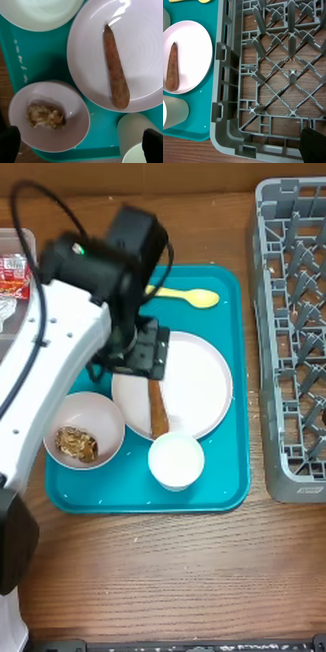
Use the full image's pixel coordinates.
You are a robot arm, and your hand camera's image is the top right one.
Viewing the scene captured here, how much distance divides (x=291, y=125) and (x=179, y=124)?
25.4 centimetres

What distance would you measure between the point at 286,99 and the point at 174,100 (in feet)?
0.752

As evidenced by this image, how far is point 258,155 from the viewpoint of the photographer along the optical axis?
19.1 centimetres

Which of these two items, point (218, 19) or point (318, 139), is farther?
point (218, 19)

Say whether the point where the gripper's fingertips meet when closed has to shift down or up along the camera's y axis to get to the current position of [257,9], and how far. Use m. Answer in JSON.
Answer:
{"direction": "up", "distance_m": 0.147}

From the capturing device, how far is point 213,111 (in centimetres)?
22.2

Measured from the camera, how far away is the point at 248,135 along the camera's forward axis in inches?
10.73

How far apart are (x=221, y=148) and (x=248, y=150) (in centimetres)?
4.0

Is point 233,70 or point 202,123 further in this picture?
point 202,123

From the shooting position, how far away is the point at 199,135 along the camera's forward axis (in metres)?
0.323

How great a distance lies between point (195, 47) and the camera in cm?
35.7

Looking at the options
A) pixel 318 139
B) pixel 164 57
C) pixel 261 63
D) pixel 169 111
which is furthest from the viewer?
pixel 164 57

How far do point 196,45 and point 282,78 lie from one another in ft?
0.724

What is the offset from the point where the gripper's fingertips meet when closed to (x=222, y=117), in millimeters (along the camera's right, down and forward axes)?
(-25, 23, 142)

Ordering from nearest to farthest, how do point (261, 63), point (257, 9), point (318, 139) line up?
point (318, 139), point (257, 9), point (261, 63)

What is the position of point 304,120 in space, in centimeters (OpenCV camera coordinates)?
(10.4, 6.8, 26.7)

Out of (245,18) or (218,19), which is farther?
(245,18)

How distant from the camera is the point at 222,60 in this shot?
9.50 inches

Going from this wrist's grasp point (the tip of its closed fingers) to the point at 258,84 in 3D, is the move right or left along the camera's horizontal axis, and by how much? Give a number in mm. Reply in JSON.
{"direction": "right", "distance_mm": 37}

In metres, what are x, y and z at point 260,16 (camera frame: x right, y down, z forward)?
(0.025, -0.108, 0.246)

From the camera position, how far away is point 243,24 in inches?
12.74

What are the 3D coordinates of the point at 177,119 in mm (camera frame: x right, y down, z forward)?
(-143, 82, 299)

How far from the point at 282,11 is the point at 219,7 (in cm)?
13.1

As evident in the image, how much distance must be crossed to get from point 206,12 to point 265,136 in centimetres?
32.4

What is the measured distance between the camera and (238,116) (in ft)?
0.958

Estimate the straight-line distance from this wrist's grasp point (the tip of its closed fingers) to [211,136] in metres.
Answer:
0.133

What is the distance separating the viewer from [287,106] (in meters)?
0.268
